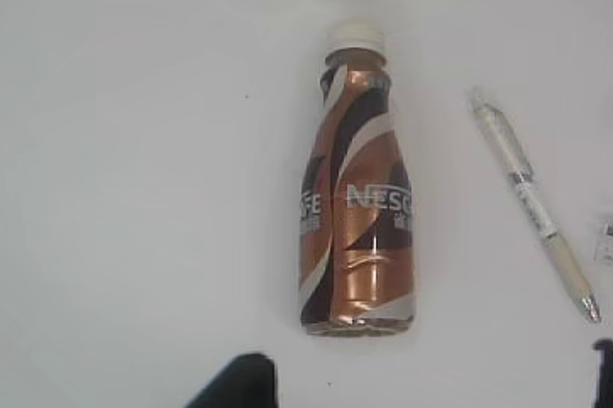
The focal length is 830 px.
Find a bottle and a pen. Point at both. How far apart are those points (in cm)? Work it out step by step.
Bottle: at (356, 187), depth ≈ 40.5 cm
Pen: at (495, 126), depth ≈ 47.3 cm
Difference across the image ≈ 8.1 cm
Depth difference = 47.3 - 40.5 = 6.8 cm
Distance = √(difference across the image² + depth difference²) = √(8.1² + 6.8²) = 10.6 cm
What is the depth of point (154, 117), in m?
0.450
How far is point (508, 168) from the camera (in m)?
0.470
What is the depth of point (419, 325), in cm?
45.1
